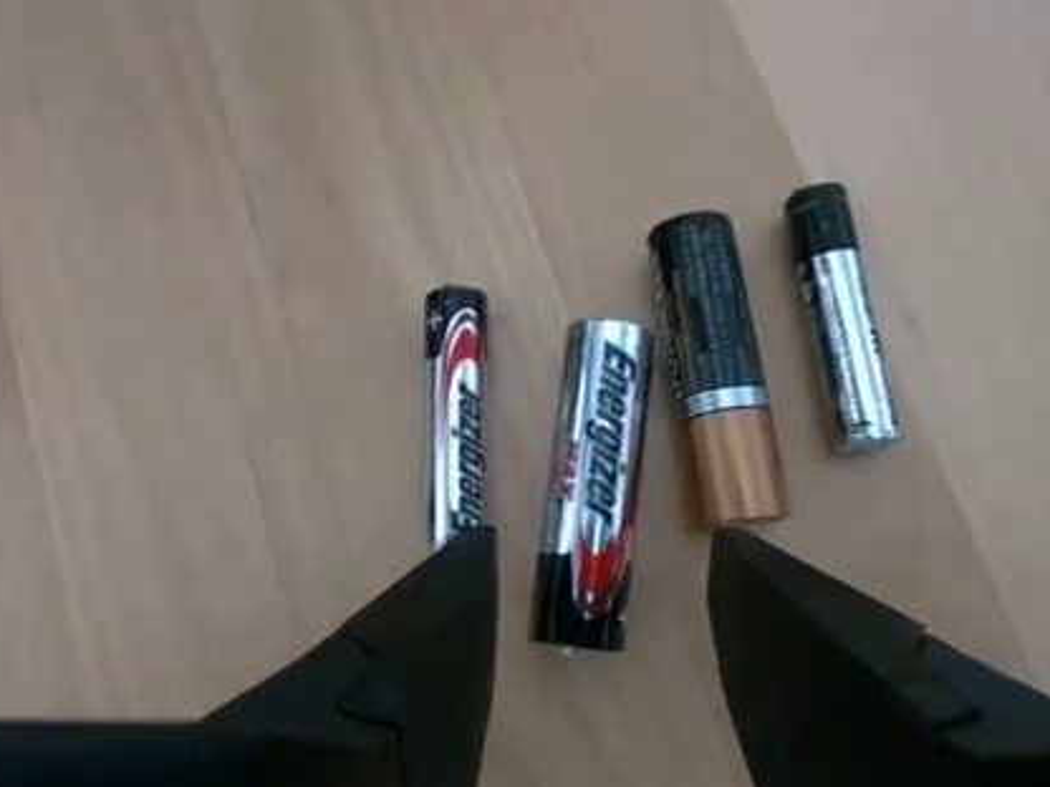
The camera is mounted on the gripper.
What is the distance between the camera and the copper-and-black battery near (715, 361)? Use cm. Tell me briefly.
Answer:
The copper-and-black battery near (715, 361) is at a depth of 12.1 cm.
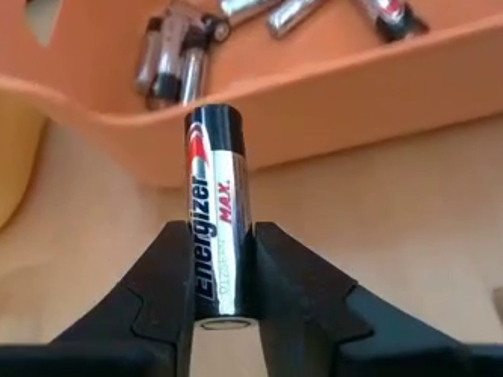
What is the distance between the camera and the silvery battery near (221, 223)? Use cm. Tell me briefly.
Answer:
The silvery battery near (221, 223) is at a depth of 9.6 cm.
